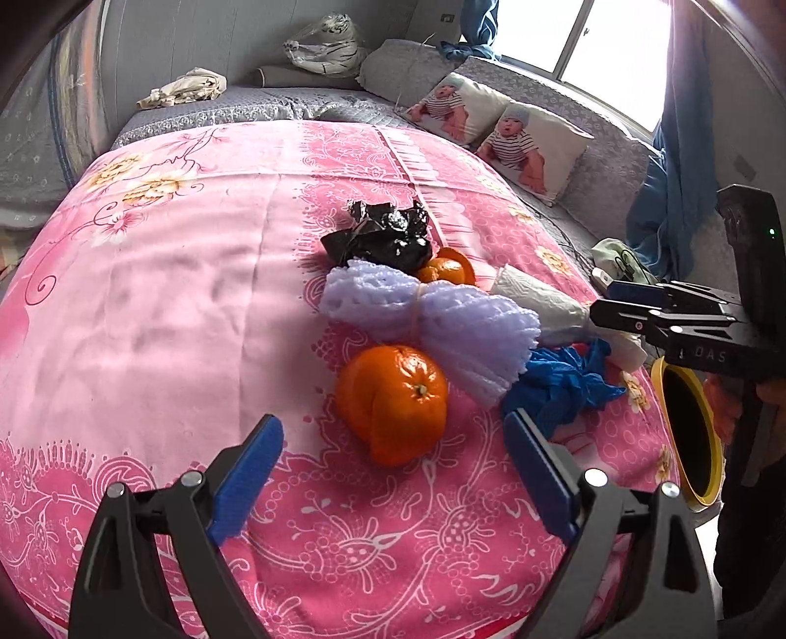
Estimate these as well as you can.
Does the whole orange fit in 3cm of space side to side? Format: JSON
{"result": false}

